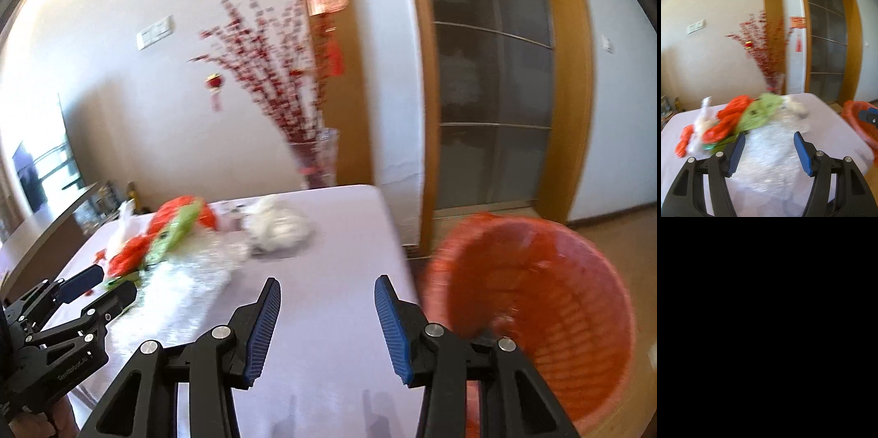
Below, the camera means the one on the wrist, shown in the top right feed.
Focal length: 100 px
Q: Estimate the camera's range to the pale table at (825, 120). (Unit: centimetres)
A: Approximately 27.7 centimetres
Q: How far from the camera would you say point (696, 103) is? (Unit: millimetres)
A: Approximately 857 millimetres
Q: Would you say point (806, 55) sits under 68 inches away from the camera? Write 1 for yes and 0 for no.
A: 1
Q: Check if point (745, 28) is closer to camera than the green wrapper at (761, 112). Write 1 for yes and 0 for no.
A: 0
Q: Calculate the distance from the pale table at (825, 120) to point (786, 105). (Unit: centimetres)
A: Approximately 13.2 centimetres
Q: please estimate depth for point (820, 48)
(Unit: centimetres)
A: Approximately 106.2 centimetres
